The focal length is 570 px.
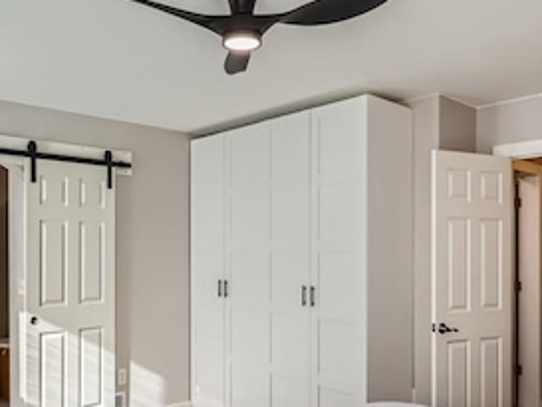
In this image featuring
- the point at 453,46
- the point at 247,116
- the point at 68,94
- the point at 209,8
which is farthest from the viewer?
the point at 247,116

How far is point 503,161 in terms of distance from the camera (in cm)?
409

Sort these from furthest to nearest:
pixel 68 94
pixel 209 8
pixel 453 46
pixel 68 94 > pixel 453 46 > pixel 209 8

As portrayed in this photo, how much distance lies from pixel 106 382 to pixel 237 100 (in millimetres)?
2336

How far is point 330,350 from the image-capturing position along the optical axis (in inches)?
150

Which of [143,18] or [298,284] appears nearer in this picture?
[143,18]

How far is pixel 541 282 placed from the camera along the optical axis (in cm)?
500

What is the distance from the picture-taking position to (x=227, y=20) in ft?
7.20

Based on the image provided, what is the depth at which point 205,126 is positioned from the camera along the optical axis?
4.70 m

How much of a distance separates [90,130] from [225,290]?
165cm

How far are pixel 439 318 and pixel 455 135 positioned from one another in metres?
1.26

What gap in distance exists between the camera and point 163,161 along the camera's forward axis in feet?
15.6

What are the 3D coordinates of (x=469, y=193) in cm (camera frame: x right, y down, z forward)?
(129, -5, 394)

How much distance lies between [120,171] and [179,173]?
61cm

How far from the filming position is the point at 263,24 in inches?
87.7

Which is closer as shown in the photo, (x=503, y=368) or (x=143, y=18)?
(x=143, y=18)

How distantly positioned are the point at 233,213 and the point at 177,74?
1.46 meters

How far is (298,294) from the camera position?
403cm

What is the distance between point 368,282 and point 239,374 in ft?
4.66

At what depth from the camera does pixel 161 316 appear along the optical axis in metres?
4.67

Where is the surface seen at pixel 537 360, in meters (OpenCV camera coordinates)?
(2.20, 1.33, 4.95)

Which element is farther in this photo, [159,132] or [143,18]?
[159,132]

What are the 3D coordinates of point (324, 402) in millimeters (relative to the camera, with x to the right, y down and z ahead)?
(344, 1341, 3823)
